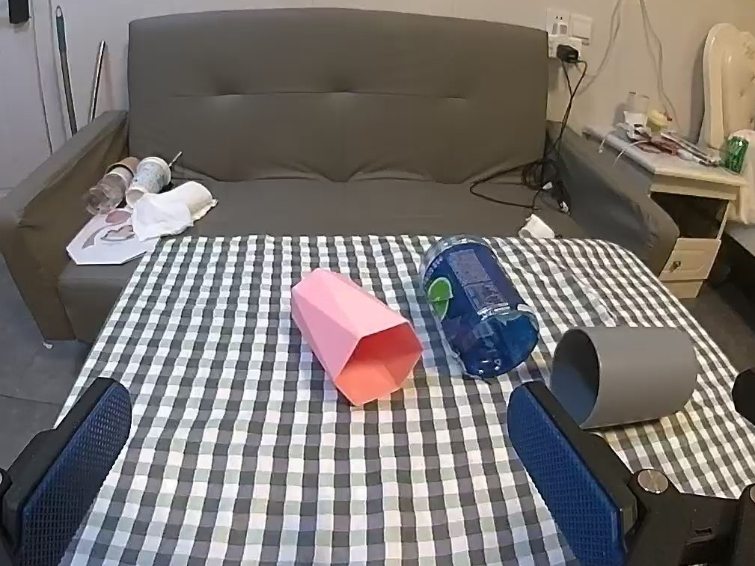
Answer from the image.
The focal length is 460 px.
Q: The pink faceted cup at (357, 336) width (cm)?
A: 5.8
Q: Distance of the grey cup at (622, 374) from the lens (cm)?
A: 23.6
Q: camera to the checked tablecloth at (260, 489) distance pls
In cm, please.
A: 24.1
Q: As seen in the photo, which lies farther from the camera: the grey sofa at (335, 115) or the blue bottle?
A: grey sofa
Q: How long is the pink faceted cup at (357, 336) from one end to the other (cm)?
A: 10.8
